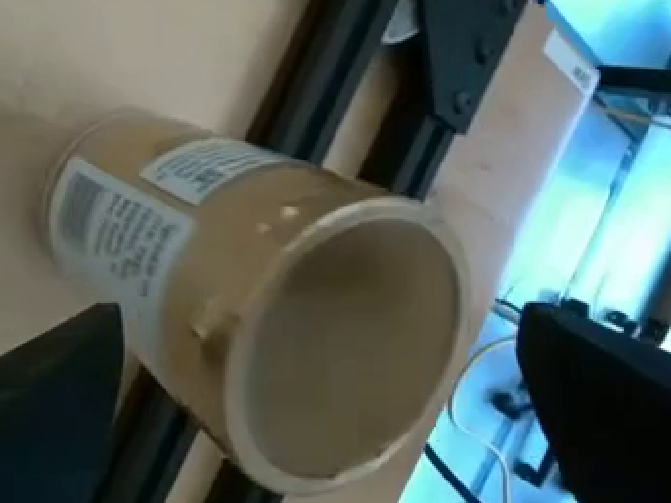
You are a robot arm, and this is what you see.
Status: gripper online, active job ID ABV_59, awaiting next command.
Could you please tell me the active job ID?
ABV_59

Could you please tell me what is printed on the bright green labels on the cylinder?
The labels are white, not green.

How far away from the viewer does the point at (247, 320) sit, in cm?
around 9.9 cm

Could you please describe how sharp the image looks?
Somewhat blurry

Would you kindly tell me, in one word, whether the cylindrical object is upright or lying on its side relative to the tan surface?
Upright

